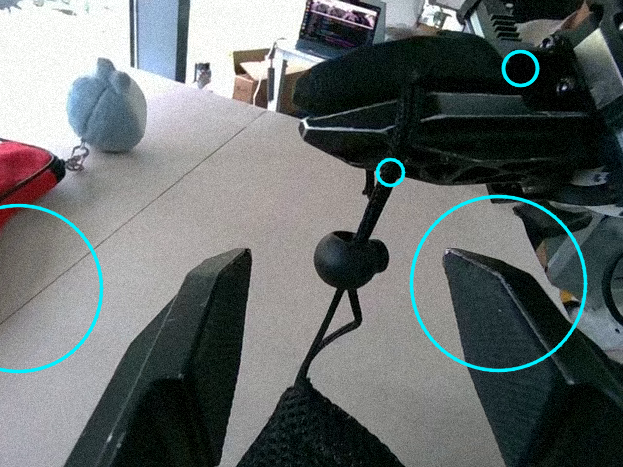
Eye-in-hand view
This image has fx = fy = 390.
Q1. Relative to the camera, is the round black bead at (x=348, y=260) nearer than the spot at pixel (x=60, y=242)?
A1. Yes.

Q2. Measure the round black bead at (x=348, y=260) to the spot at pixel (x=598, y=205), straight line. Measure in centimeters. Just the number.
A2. 8.8

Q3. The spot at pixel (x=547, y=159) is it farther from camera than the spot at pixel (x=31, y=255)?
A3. No.

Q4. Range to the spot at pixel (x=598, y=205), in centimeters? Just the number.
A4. 12.3

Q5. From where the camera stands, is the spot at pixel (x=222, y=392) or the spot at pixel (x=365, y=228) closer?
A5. spot at pixel (x=222, y=392)

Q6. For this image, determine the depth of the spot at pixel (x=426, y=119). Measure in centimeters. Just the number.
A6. 9.1

